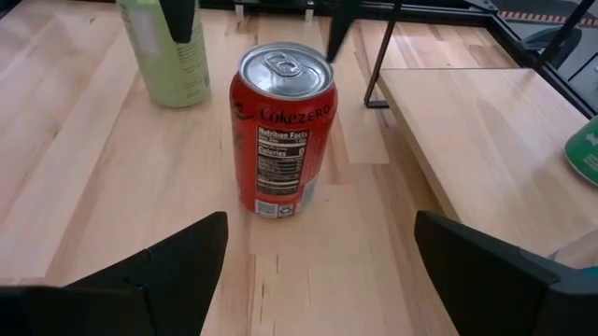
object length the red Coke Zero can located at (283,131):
128mm
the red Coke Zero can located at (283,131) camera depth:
169mm
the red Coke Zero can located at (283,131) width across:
59mm
